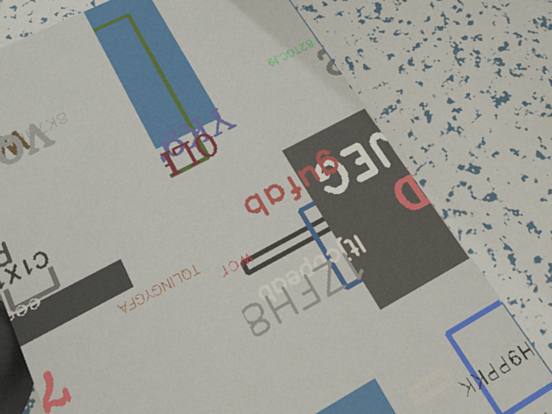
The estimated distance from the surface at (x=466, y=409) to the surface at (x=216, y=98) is 14 cm.
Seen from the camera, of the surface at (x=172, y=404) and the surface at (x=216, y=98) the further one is the surface at (x=216, y=98).
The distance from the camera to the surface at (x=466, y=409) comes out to 17 cm.
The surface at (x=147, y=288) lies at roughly 18 cm from the camera.
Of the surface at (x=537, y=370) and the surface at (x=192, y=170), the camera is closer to the surface at (x=537, y=370).
